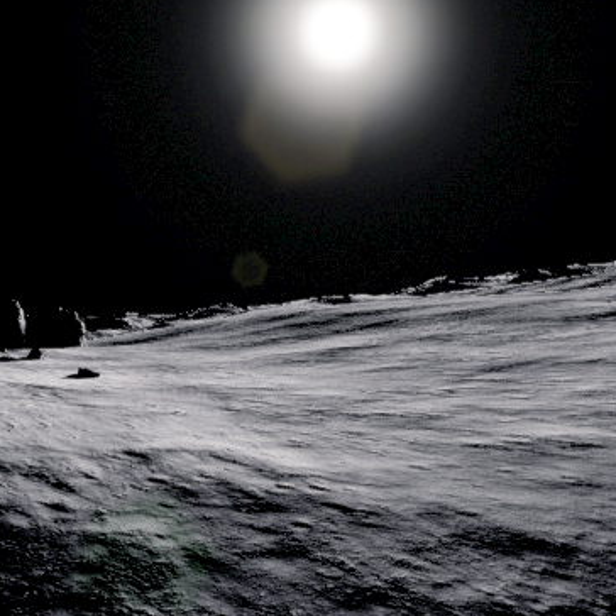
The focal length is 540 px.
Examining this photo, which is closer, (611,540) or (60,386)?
(611,540)

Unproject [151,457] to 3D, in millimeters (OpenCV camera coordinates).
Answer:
(-5129, 4935, 16734)

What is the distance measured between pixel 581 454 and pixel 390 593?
10534mm

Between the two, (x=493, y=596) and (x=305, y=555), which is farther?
(x=305, y=555)

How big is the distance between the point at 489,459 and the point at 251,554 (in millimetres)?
9491

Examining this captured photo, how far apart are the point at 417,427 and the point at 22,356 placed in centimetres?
5086

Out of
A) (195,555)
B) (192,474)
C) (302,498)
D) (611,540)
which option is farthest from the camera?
(192,474)

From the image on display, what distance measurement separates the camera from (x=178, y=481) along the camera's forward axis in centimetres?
1494

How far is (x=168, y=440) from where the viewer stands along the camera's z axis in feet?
61.0

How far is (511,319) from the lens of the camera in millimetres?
65724

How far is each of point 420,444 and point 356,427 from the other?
3.21m

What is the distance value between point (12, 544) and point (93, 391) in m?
18.8

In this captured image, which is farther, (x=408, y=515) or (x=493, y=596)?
(x=408, y=515)

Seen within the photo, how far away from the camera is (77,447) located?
16.9 metres

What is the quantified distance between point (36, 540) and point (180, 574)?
347 cm

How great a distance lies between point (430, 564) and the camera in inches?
446

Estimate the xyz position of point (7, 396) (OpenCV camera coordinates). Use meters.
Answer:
(-14.60, 4.41, 24.14)

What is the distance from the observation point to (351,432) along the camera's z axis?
21297mm

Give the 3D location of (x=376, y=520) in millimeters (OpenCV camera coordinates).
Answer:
(1570, 5254, 13346)

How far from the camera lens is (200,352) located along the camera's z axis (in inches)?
2685

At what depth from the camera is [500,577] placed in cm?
1095

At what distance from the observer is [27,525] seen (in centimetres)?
1150

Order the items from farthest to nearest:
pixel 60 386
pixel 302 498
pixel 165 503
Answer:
pixel 60 386 → pixel 302 498 → pixel 165 503
